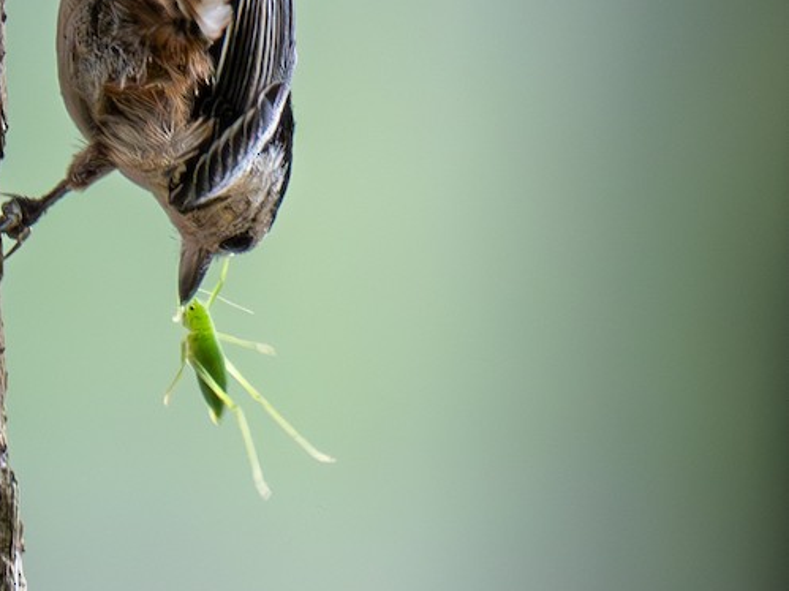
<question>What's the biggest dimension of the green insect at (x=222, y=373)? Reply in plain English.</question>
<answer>Around 4.0 centimetres, longest side.</answer>
